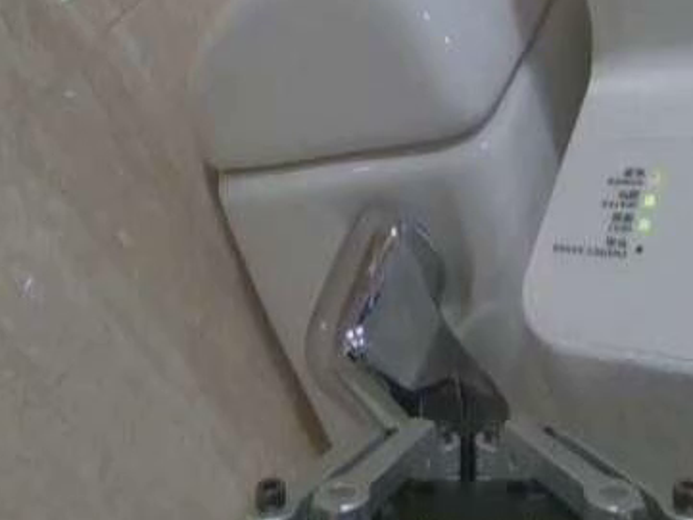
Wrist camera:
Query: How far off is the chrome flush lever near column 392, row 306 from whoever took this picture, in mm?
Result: The camera is 266 millimeters from the chrome flush lever near column 392, row 306.
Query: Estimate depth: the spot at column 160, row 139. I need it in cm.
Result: About 37.8 centimeters.
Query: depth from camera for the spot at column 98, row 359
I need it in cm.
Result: Looks like 35.0 centimeters.
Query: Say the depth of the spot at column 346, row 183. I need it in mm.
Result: I'd estimate 286 millimeters.
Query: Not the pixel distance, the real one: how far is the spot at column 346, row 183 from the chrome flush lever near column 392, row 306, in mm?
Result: The distance is about 49 millimeters.
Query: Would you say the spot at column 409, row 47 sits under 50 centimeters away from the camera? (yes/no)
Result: yes
